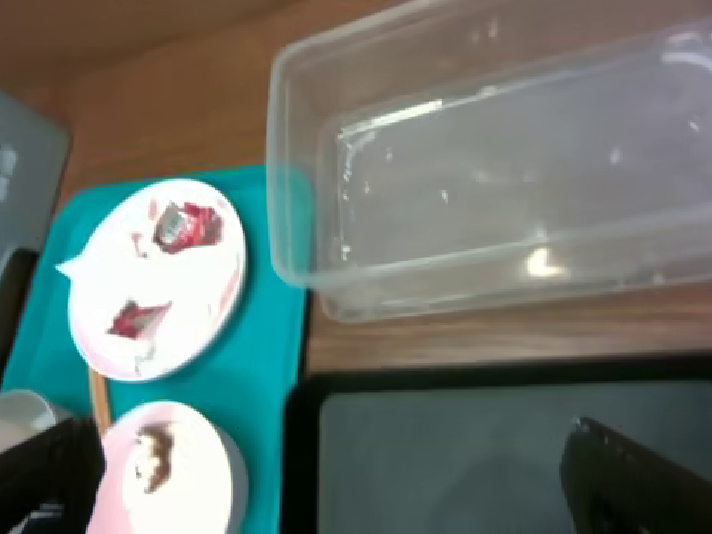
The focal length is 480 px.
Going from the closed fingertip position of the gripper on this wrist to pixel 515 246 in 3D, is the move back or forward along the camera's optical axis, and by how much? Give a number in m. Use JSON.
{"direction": "forward", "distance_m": 0.147}

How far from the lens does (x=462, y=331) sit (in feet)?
1.109

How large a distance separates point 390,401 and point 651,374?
0.521 ft

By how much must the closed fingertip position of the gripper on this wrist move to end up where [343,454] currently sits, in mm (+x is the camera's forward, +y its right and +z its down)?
(235, -3, 94)

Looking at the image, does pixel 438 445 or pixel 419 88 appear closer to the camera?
pixel 438 445

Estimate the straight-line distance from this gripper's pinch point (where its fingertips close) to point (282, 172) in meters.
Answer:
0.239

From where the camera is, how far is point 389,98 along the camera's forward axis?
39.8 cm

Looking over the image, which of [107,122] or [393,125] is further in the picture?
[107,122]

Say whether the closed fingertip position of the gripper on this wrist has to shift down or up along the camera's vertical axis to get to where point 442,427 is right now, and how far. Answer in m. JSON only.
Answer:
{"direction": "down", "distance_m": 0.070}

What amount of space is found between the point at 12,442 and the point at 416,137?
38.2 centimetres

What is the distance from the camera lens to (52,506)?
78 millimetres

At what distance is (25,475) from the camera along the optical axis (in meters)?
0.069

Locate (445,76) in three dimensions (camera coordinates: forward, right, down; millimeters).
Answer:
(380, 70, -149)

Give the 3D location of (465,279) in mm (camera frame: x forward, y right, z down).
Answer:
(333, 74, 9)

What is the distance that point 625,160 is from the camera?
338mm

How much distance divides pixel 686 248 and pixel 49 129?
62.1cm

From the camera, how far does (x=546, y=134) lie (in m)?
0.363

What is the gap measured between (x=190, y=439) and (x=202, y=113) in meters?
0.334

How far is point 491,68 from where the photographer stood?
0.379 m

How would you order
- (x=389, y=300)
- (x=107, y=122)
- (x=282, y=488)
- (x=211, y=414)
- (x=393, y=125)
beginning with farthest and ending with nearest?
(x=107, y=122) → (x=393, y=125) → (x=211, y=414) → (x=389, y=300) → (x=282, y=488)

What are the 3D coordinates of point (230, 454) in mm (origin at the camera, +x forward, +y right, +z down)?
(318, -84, 126)

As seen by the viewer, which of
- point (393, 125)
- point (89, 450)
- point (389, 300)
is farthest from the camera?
point (393, 125)

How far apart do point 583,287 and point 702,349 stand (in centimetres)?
7.2

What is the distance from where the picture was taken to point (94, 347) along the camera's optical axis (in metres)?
0.411

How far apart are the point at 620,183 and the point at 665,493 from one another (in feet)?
1.017

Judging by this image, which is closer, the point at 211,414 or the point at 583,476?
the point at 583,476

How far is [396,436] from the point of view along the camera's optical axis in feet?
1.061
